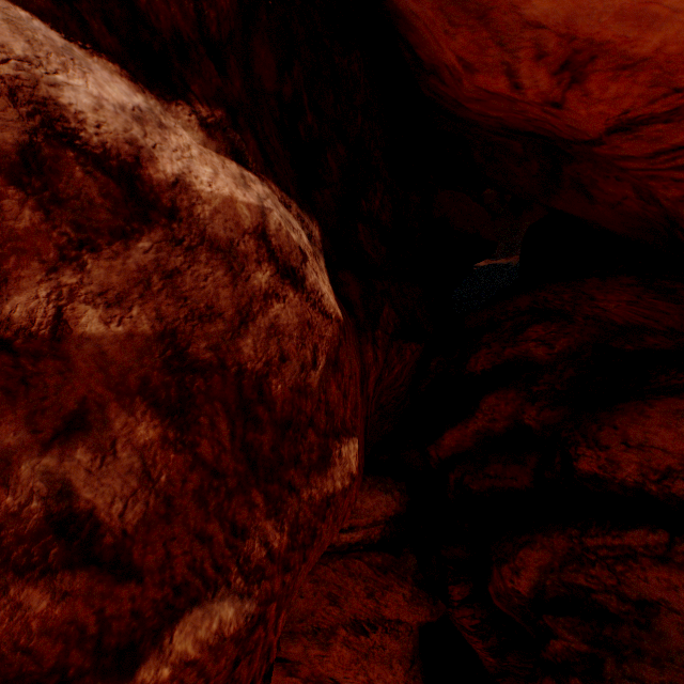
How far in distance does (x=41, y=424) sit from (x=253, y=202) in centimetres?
250

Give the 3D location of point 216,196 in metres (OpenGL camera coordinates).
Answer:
(-1.09, 1.27, -2.97)

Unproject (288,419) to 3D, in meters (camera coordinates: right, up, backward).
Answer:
(-0.54, -0.77, -3.42)

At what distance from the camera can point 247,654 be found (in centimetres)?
311

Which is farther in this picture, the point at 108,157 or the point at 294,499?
the point at 294,499

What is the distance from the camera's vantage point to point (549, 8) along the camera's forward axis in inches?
120

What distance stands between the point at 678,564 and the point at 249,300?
5831 millimetres

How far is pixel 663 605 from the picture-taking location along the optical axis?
4.20 metres

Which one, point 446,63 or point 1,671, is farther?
point 446,63

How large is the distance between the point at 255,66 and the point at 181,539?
17.2 ft

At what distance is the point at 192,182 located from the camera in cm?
280

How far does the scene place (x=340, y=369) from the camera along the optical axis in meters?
4.32

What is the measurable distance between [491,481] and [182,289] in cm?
694

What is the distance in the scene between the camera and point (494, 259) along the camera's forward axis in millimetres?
21312

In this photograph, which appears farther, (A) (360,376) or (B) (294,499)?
(A) (360,376)

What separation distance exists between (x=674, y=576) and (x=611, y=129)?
5306mm

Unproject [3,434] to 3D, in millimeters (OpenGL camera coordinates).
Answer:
(-1650, -451, -1668)

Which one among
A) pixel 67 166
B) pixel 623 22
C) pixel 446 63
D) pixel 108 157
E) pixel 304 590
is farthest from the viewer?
pixel 304 590

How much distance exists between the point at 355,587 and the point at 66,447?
29.0 ft

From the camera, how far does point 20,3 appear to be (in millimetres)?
2182

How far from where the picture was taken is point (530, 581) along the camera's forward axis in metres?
5.38

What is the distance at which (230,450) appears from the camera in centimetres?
284

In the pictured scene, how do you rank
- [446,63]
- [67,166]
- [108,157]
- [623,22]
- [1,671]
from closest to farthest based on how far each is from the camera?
1. [1,671]
2. [67,166]
3. [108,157]
4. [623,22]
5. [446,63]
